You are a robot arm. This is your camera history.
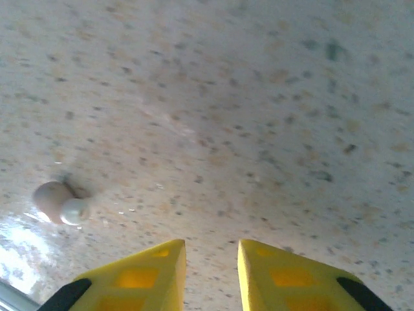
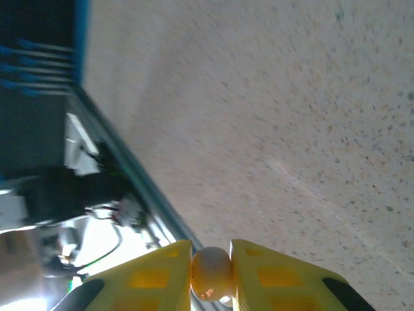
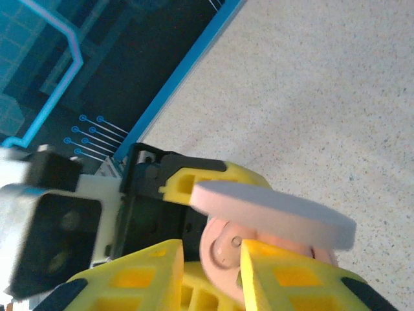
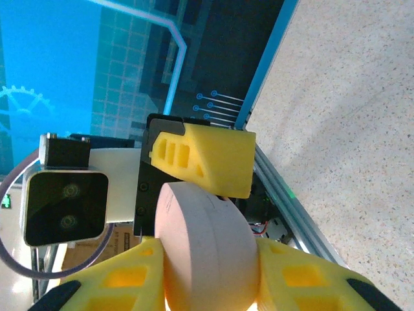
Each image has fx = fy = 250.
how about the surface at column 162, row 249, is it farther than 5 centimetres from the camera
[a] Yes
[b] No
a
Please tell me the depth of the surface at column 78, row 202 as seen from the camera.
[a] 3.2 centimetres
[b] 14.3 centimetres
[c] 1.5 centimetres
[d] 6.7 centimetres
b
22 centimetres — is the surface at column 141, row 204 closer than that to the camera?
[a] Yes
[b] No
a
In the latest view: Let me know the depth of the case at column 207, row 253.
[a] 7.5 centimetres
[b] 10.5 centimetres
a
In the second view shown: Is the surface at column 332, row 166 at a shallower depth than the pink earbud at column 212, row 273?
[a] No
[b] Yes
a
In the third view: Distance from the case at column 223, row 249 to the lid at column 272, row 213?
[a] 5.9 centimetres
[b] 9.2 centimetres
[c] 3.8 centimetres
c
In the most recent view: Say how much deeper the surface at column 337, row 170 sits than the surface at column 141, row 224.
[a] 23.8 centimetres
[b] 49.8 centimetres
a
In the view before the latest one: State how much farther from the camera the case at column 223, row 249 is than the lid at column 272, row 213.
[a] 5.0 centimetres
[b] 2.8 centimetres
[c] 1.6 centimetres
b
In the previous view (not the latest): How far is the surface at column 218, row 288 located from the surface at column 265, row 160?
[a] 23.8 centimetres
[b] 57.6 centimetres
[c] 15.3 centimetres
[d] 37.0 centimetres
d
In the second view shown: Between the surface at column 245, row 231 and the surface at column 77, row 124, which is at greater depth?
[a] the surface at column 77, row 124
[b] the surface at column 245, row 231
a
